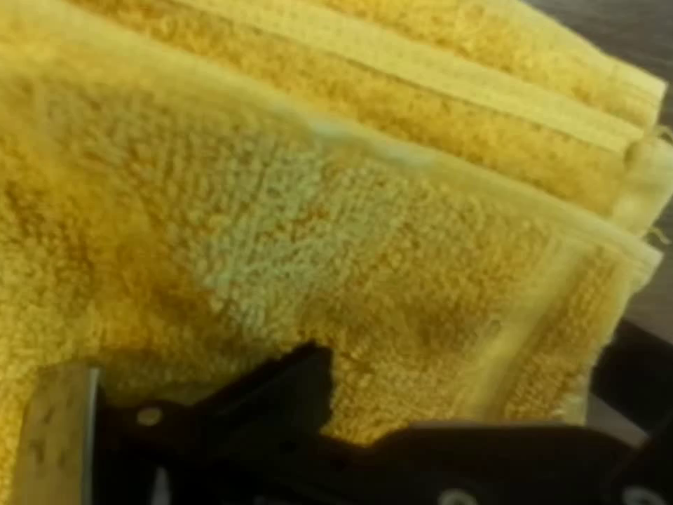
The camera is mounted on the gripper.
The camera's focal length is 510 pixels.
<question>Please report the distance between the lens and the point at (411, 397).
(a) 0.138 m
(b) 0.076 m
(c) 0.448 m
(d) 0.248 m</question>
<answer>(a)</answer>
<question>which of the point at (588, 349) and the point at (43, 252) does the camera see from farther away
(a) the point at (43, 252)
(b) the point at (588, 349)</question>
<answer>(b)</answer>
<question>Depth of the point at (8, 290) from the viewer?
(a) 0.193 m
(b) 0.111 m</question>
<answer>(b)</answer>
<question>The point at (216, 278) is how far from the camera?
(a) 0.117 m
(b) 0.082 m</question>
<answer>(a)</answer>
<question>Give me the range from the camera to the point at (131, 22).
(a) 0.047 m
(b) 0.442 m
(c) 0.209 m
(d) 0.099 m</question>
<answer>(d)</answer>
<question>How far do you reckon the point at (588, 349) is from the point at (43, 252)?
(a) 0.134 m
(b) 0.081 m</question>
<answer>(a)</answer>
<question>Range to the point at (664, 470)?
(a) 0.074 m
(b) 0.010 m
(c) 0.020 m
(d) 0.038 m</question>
<answer>(a)</answer>
<question>How far is the point at (8, 290) away from the point at (664, 470)?
(a) 0.041 m
(b) 0.125 m
(c) 0.072 m</question>
<answer>(b)</answer>
